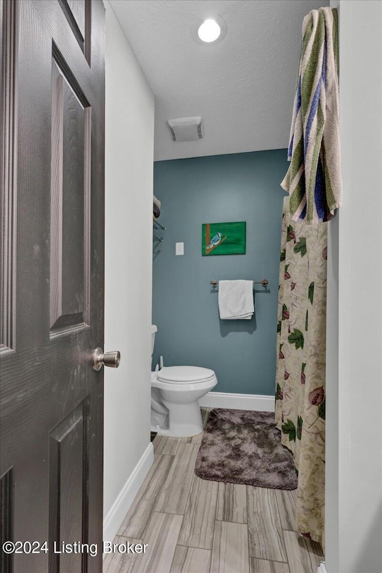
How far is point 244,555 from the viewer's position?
1212 millimetres

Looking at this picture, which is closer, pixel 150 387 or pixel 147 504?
pixel 147 504

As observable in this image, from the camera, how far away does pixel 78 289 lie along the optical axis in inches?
27.9

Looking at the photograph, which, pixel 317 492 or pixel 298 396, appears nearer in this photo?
pixel 317 492

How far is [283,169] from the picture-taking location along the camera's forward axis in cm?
268

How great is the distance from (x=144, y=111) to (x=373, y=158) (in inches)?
50.8

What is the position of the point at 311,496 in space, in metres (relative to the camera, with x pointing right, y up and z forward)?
(0.47, -0.82, 1.23)

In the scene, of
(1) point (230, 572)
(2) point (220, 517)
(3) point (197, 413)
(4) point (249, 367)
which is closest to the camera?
(1) point (230, 572)

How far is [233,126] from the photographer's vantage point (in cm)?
227

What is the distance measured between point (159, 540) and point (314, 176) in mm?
1486

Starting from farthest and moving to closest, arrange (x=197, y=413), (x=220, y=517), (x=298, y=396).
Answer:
(x=197, y=413) > (x=298, y=396) > (x=220, y=517)

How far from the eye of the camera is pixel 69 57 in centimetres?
65

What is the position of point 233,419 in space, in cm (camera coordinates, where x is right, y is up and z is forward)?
(33, -104, 246)

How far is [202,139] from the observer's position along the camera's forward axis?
244 cm

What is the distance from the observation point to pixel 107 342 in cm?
128

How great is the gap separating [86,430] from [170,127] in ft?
6.91

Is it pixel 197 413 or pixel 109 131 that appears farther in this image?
pixel 197 413

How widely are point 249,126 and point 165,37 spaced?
3.10 feet

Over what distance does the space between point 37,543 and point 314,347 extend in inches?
40.6

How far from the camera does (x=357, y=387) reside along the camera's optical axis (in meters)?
0.95

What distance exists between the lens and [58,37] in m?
0.60

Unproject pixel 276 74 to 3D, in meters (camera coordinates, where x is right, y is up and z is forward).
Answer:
(0.47, 1.17, 1.74)

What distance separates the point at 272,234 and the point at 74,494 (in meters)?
2.40
